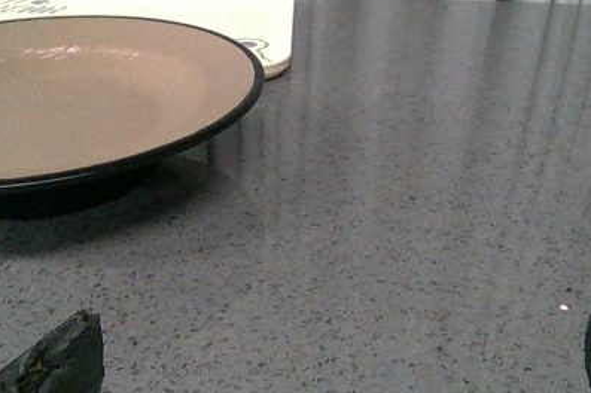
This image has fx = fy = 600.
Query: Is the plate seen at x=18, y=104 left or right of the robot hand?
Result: left
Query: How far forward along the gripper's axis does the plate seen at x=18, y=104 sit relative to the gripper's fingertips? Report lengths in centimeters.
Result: 24.0
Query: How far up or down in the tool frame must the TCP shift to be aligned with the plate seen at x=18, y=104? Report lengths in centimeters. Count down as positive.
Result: 5.2
